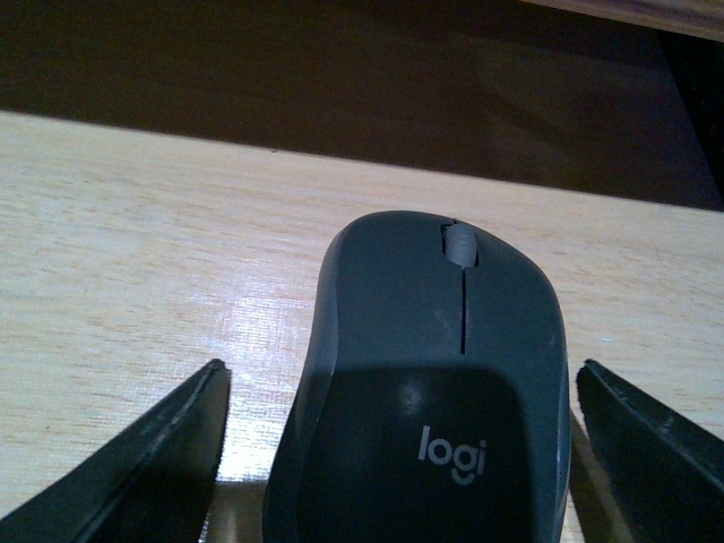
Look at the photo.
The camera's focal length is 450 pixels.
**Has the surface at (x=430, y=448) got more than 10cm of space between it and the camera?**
no

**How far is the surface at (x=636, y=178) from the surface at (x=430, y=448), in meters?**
about 0.136m

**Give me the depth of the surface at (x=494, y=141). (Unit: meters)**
about 0.157m

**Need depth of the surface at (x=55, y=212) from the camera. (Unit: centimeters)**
about 11.8cm

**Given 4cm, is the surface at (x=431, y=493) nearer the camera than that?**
no

